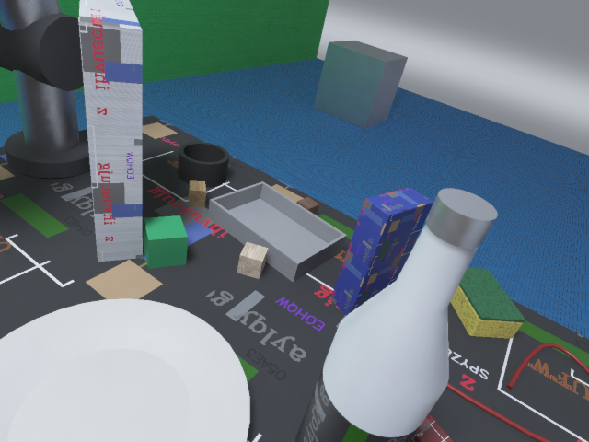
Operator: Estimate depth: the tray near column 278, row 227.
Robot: about 683 millimeters
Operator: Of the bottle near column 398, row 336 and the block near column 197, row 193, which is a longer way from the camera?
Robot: the block
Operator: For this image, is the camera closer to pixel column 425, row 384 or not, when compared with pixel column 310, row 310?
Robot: yes
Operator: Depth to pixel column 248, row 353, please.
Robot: about 467 millimeters
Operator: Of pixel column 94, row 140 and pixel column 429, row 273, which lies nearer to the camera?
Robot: pixel column 429, row 273
